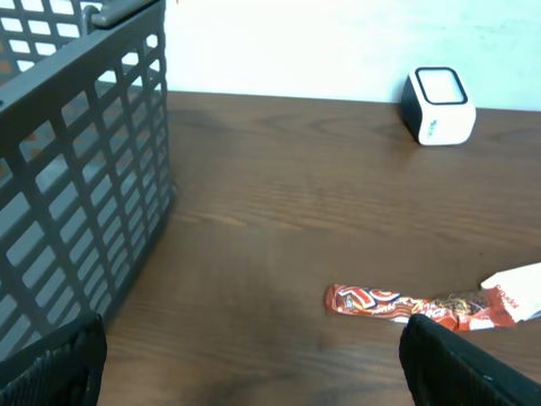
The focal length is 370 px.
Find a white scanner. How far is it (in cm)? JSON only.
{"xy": [441, 106], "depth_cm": 55.6}
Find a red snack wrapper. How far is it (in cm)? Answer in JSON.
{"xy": [417, 305], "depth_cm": 36.9}
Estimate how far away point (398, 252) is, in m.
0.439
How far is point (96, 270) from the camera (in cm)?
29.6
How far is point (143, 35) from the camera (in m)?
0.263
